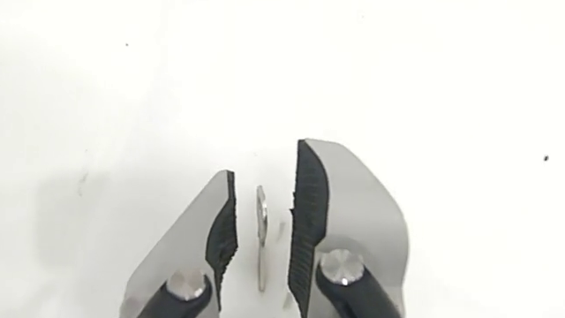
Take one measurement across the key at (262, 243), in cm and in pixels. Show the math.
Physical size: about 3.7 cm
Edge pixels: (262, 186), (262, 291)
Size in the image = 291 - 186 = 105 px
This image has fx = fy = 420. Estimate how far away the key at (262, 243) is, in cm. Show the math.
Distance from the camera = focal length * physical size / size in the image = 420 * 3.7 / 105 = 14.8 cm
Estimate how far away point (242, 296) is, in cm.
14.8
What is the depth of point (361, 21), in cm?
15.5
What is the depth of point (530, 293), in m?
0.149
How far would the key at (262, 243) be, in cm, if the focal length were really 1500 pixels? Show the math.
Distance from the camera = focal length * physical size / size in the image = 1500 * 3.7 / 105 = 52.9 cm
